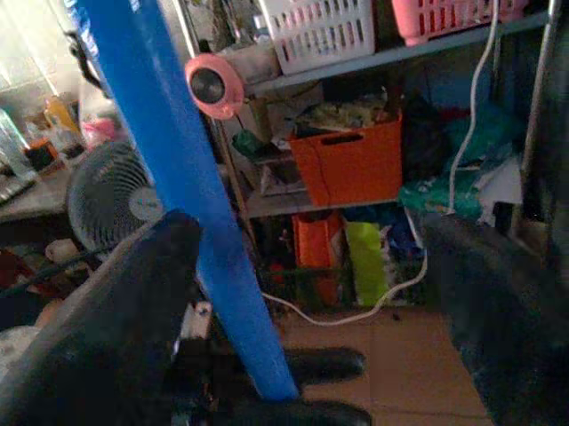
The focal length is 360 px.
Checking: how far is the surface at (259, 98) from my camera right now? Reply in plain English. 1170 millimeters from the camera.
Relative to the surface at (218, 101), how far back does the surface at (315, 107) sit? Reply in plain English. About 192 millimeters further away.
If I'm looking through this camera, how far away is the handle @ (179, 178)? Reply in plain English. About 100 millimeters.
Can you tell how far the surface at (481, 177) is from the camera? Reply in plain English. The camera is 840 millimeters from the surface at (481, 177).
